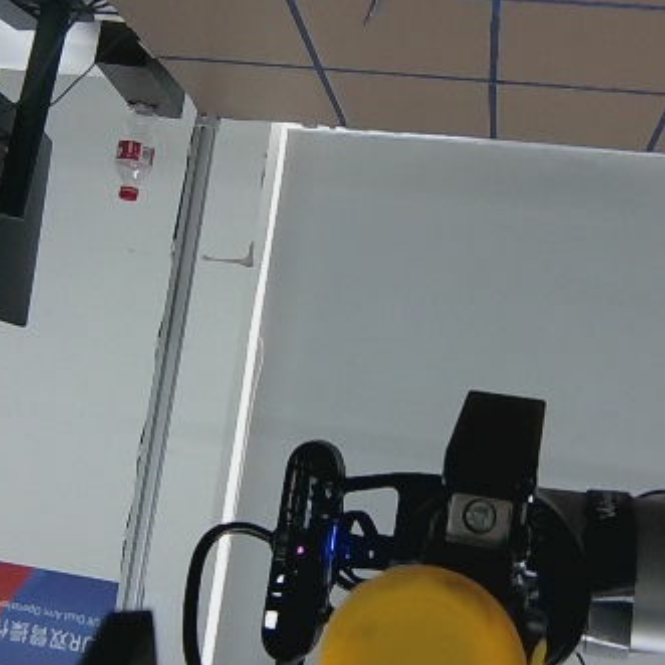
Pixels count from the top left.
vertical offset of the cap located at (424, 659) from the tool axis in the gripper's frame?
It's 2.3 in down.
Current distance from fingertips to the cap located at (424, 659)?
The cap located at (424, 659) is 4.6 in away.
